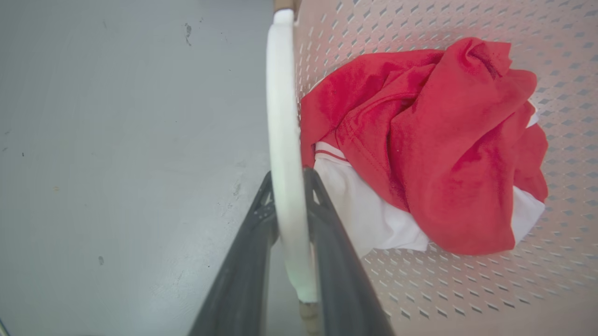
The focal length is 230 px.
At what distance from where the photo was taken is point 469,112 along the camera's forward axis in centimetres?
19.4

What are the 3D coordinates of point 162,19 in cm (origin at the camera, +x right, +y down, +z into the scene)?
(-23.9, -25.0, 39.5)

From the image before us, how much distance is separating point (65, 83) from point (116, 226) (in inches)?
11.36

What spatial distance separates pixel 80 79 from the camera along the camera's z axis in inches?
15.31

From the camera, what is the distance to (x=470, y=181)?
0.682 feet

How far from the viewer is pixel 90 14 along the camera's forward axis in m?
0.404

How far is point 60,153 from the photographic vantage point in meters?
0.384

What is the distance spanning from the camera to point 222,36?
0.367 meters

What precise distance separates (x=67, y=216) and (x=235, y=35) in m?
0.419

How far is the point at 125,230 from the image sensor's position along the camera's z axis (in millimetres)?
320

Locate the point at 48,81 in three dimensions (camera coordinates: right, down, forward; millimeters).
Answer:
(-458, -145, 394)

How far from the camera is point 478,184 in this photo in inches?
8.24

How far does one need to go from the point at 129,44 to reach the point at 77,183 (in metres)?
0.253

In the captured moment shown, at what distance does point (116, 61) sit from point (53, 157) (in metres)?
0.205

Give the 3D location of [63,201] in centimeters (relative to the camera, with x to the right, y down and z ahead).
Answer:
(-40.2, 7.2, 37.4)

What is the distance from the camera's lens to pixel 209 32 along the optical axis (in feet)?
1.243

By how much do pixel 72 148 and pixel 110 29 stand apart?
22.4 cm
